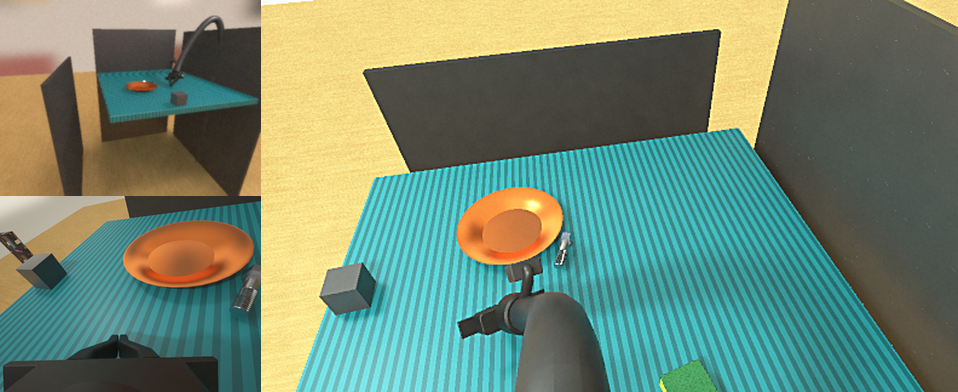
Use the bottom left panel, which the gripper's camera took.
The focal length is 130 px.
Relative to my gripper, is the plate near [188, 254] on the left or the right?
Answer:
right
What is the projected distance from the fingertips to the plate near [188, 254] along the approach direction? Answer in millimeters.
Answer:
Roughly 90 millimeters.
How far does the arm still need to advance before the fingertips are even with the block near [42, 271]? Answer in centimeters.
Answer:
11.6 centimeters forward.
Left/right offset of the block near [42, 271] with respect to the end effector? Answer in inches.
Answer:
Estimate: 6.2 inches to the left.
